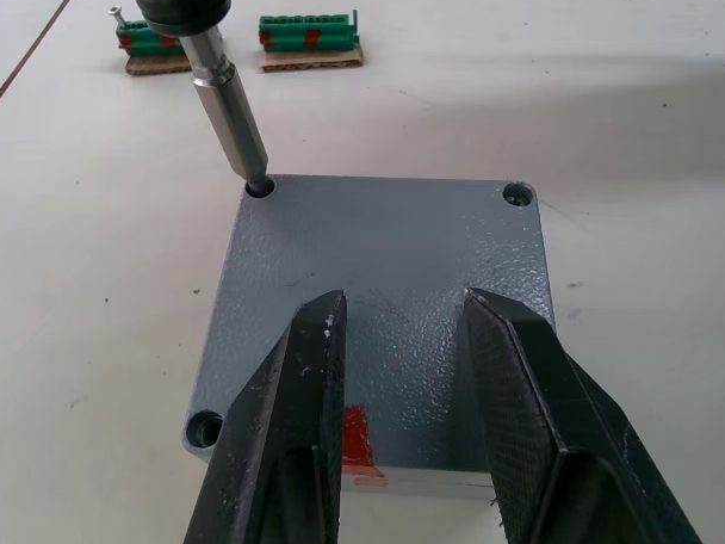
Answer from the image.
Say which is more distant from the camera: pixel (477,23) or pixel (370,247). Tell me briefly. Pixel (477,23), it's more distant.
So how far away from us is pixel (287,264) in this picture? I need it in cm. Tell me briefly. About 11.1 cm from the camera.
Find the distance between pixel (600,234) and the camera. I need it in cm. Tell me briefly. Around 18.0 cm.
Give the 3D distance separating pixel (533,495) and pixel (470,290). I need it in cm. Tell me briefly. About 4.4 cm apart.
